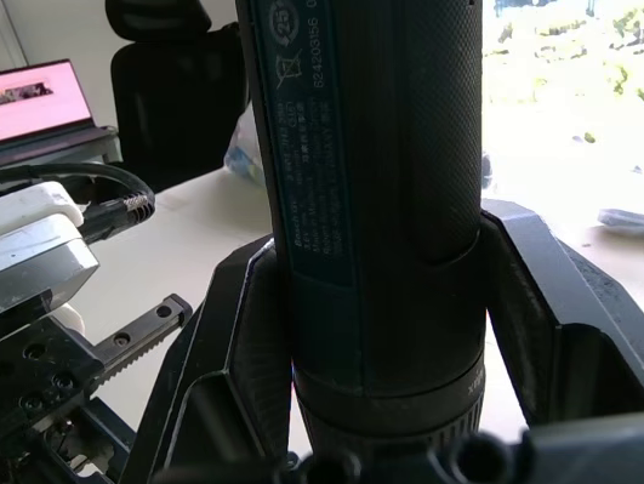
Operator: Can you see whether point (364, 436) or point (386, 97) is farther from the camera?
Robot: Point (364, 436).
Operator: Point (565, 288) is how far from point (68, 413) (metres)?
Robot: 0.141 metres.
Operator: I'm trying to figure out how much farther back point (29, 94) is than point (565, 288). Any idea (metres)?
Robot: 1.138 metres.
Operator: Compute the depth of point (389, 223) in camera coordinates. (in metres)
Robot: 0.068 metres.
